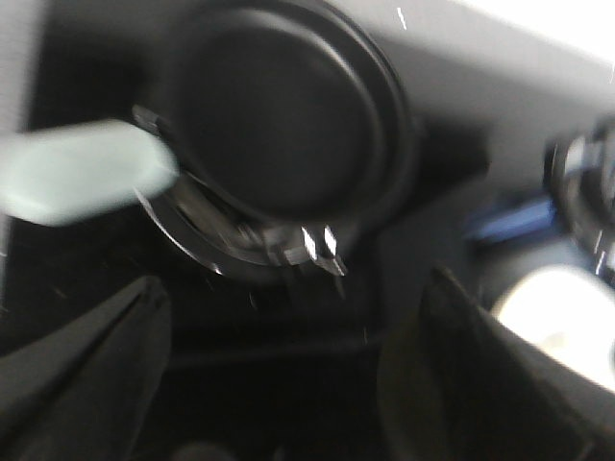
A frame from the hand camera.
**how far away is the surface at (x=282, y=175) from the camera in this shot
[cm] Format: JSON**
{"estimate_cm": 27.4}

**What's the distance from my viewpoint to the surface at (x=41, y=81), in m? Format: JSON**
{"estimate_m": 0.296}

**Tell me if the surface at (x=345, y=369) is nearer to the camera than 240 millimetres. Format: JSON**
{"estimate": false}

